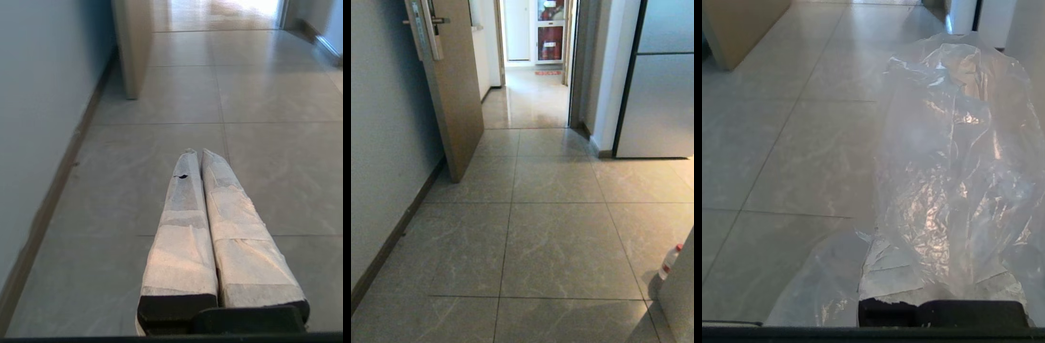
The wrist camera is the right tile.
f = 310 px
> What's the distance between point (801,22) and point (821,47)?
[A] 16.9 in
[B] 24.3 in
A
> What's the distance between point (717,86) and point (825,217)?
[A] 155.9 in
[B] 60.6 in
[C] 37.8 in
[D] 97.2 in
C
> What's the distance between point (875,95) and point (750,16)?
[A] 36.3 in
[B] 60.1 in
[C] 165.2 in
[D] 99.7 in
A
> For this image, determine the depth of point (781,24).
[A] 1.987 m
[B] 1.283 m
A
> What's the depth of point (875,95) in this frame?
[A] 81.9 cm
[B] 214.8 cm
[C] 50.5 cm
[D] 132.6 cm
D
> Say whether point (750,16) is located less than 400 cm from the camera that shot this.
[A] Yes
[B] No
A
